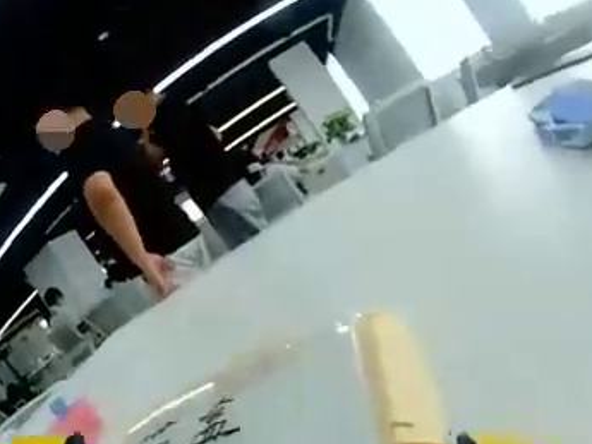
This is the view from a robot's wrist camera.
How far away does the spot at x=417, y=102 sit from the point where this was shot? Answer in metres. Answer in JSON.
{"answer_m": 1.326}

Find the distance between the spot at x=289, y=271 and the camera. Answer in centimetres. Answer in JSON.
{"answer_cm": 51.9}

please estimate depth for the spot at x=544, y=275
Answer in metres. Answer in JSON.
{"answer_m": 0.177}

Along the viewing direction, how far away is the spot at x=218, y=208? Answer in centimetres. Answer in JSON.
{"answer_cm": 176.2}

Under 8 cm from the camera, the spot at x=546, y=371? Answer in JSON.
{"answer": false}

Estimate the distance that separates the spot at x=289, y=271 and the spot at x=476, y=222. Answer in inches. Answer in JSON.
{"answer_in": 11.4}

